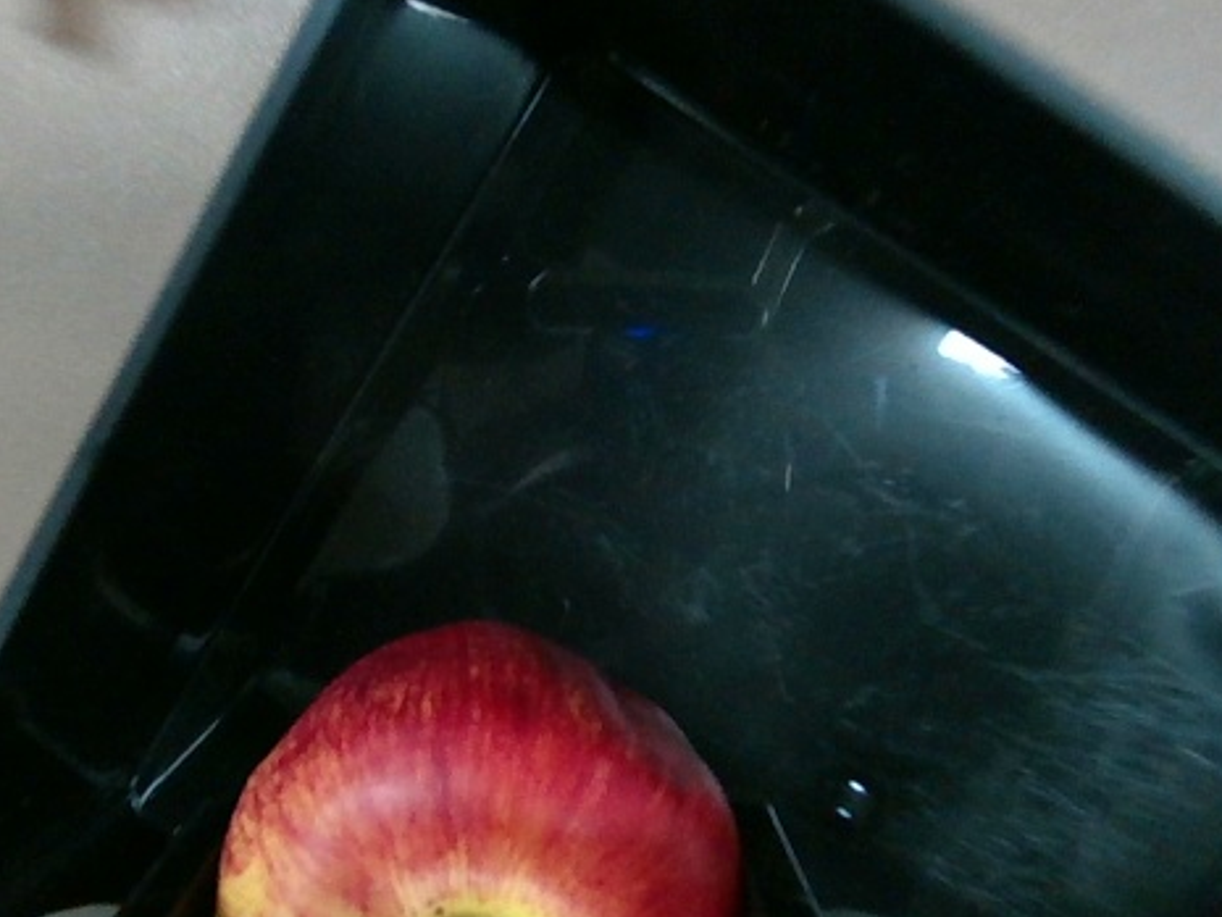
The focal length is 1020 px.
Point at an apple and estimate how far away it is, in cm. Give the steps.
Position in the image: (479, 894)
Endpoints: (219, 867), (739, 867)
Size in pixels = 739 - 219 = 520 px
True size ≈ 6.5 cm
Distance from the camera = focal length × true size / size in pixels = 1020 × 6.5 / 520 = 12.8 cm
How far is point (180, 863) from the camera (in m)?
0.134
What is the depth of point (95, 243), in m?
0.239
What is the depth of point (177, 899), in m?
0.127
